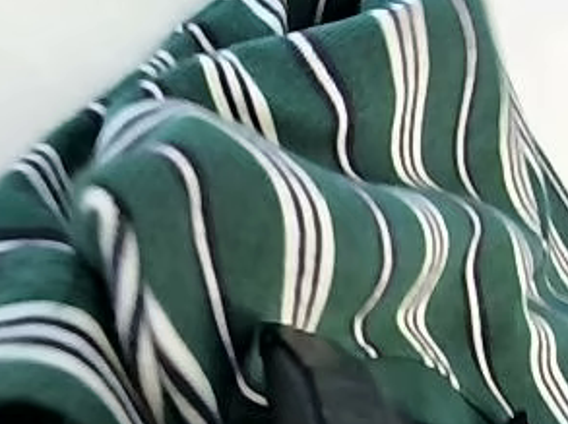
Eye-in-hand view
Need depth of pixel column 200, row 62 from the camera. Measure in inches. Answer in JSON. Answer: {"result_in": 5.1}
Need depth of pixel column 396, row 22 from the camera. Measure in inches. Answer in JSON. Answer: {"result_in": 5.8}
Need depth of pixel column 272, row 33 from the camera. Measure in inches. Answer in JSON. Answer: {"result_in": 5.8}
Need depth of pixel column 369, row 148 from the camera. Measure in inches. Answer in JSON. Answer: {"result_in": 5.6}
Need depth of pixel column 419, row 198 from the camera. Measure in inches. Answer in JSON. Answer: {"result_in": 5.6}
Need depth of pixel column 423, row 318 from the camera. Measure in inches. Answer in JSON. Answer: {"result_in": 5.2}
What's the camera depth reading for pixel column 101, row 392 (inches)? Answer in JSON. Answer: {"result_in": 2.9}
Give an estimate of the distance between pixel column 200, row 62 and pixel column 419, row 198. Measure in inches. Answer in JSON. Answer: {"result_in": 2.3}
